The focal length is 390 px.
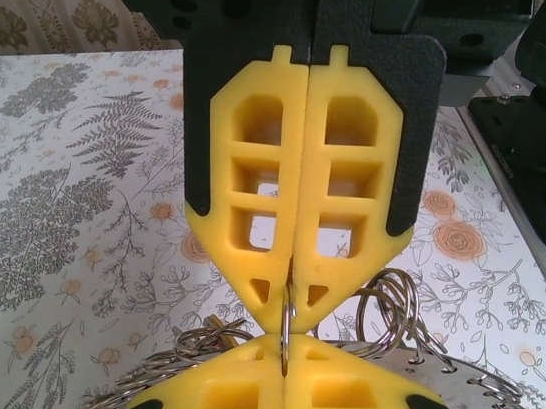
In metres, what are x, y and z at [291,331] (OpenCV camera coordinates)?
(0.004, 0.030, 0.090)

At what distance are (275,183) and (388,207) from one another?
0.028 m

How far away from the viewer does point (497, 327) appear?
0.256 m

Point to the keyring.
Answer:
(392, 307)

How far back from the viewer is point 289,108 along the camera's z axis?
0.267 ft

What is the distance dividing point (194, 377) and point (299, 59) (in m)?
0.065

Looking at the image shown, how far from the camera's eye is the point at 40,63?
54.7cm

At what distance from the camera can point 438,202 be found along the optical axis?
335 mm

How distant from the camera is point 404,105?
3.08 inches

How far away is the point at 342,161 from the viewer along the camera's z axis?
0.083 m

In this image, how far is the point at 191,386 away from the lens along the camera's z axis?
6.8cm

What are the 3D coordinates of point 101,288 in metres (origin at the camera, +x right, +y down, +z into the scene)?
(-0.129, 0.063, 0.291)

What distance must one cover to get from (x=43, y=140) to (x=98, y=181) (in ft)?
0.351

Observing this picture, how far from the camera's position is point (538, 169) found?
34.1cm

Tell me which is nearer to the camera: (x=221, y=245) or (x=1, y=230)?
(x=221, y=245)

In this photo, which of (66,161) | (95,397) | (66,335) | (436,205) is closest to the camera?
(95,397)

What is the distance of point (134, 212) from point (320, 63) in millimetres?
298

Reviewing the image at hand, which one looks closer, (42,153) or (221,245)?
(221,245)
